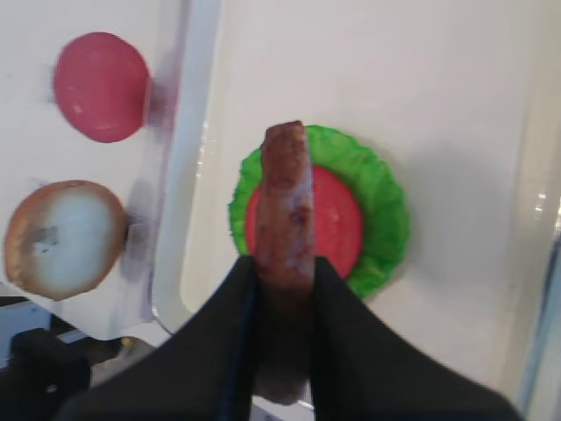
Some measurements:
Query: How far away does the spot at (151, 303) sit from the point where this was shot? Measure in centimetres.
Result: Around 34.4 centimetres
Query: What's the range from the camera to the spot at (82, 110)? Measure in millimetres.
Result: Around 307 millimetres
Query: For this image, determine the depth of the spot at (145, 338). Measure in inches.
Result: Around 15.2 inches
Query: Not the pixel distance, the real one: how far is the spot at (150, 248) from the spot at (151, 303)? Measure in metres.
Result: Around 0.047 metres
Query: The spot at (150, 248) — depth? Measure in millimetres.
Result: Around 366 millimetres
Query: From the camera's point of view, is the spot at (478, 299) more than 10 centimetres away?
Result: Yes
